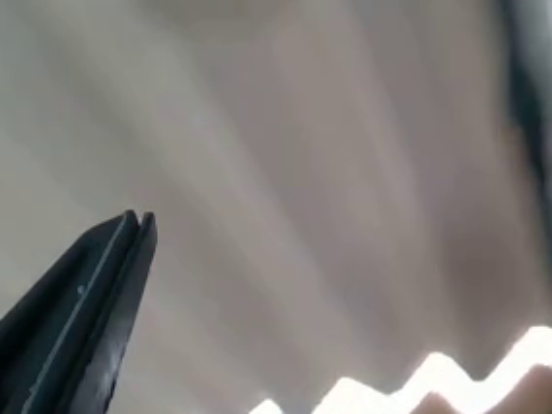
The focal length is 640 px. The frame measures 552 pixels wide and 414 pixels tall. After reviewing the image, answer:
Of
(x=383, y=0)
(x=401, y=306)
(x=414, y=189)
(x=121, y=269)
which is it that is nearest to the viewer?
(x=121, y=269)

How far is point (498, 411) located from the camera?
1067 millimetres

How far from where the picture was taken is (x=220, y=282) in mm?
946

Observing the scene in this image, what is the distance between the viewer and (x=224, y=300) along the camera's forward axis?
971mm

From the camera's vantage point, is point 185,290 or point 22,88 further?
point 185,290

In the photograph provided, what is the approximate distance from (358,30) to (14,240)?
0.52 m

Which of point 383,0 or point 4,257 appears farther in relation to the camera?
point 4,257

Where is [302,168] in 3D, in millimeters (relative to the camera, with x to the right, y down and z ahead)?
(34, -48, 801)

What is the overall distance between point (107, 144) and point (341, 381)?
0.64 m

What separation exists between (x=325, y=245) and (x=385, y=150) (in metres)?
0.18

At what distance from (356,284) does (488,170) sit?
0.863ft

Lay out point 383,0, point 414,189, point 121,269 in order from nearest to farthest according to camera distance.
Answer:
1. point 121,269
2. point 383,0
3. point 414,189

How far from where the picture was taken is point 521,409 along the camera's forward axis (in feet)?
3.44

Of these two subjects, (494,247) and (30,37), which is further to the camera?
(494,247)

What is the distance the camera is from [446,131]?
0.79m

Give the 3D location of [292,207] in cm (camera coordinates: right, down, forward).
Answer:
(2.3, 0.0, 83.4)

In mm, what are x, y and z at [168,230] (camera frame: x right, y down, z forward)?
(-142, 32, 867)

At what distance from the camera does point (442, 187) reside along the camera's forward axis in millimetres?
836

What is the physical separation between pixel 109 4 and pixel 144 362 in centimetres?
62.7

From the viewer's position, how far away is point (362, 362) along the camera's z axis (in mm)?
1103

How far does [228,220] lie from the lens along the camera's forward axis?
86.8 cm

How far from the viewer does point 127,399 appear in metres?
1.17

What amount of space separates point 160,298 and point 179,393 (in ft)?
0.91
